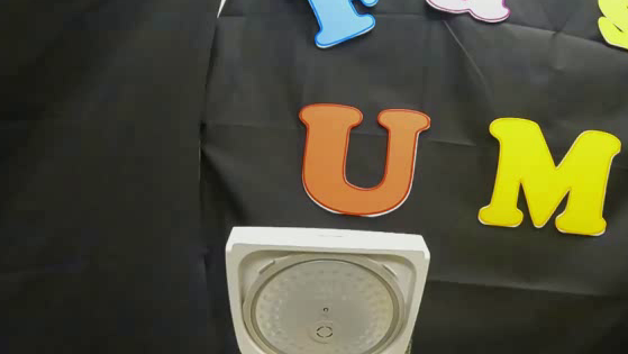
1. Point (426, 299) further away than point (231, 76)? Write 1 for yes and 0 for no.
0
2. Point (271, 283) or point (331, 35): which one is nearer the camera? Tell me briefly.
Going with point (271, 283).
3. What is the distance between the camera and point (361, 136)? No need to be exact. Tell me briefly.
About 0.91m from the camera.
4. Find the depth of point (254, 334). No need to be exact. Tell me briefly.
Close to 0.42m.
